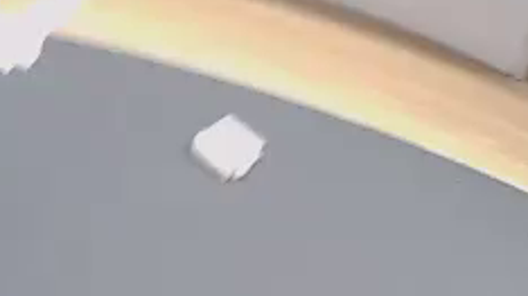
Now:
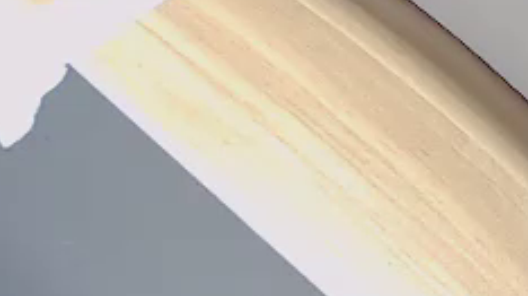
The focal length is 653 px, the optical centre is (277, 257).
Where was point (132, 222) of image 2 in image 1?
[104, 71]
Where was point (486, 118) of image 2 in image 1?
out of view
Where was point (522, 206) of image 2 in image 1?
[288, 22]
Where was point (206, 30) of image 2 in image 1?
[111, 1]
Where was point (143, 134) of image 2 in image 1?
[97, 42]
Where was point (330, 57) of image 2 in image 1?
out of view
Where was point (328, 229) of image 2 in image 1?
[195, 50]
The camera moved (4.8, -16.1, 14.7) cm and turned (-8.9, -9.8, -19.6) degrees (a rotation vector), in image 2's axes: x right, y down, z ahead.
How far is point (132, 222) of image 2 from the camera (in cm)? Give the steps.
Match in image 1: (104, 71)
Lens distortion: too large to triangulate
Estimated depth ≈ 17.3 cm
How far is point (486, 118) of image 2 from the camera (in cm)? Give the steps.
Match in image 1: out of view, so can't triangulate
Estimated depth ≈ 19.6 cm
